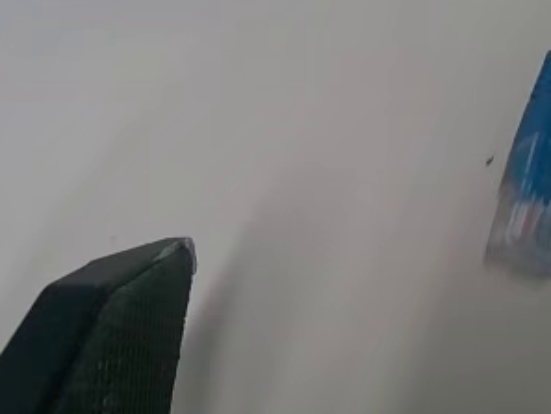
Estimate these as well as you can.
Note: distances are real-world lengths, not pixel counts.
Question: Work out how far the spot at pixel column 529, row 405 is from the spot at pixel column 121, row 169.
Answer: 88 mm

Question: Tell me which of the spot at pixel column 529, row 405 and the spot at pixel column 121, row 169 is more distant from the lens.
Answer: The spot at pixel column 121, row 169

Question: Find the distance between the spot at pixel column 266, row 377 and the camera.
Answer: 122 mm

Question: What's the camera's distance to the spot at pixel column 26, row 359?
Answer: 71 mm

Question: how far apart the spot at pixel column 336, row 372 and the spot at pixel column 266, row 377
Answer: 12 mm

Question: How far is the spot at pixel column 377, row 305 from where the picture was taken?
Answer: 122 mm

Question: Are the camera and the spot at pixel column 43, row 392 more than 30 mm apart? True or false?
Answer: True

